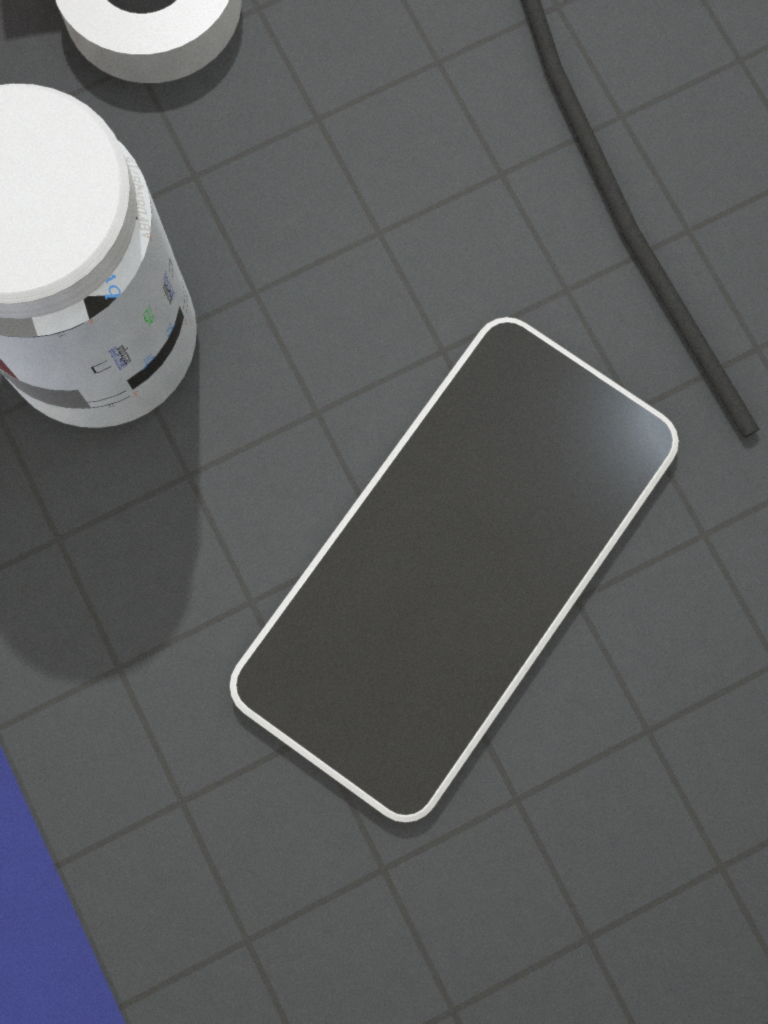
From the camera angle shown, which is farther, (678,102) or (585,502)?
(678,102)

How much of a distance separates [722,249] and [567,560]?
11.8 centimetres

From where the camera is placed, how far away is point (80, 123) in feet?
1.160

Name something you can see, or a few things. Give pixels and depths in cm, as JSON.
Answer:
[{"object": "phone", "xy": [454, 569], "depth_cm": 44.0}]

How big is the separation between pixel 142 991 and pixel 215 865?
1.64 inches

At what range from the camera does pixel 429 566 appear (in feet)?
1.444

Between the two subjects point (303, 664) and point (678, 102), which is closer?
point (303, 664)

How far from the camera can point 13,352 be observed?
379 mm

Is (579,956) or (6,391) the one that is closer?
(579,956)

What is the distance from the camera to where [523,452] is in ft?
1.468

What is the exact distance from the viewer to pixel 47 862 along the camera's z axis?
4.081 ft

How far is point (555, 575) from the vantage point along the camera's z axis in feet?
1.442

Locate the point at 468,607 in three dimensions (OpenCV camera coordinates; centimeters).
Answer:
(2.6, 2.9, 43.8)

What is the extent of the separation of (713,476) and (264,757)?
0.543 ft

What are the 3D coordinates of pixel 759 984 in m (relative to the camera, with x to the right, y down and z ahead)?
(0.111, 0.139, 0.424)

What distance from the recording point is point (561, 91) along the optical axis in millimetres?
475

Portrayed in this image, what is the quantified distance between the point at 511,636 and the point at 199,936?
0.129m

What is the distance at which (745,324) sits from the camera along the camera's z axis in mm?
464
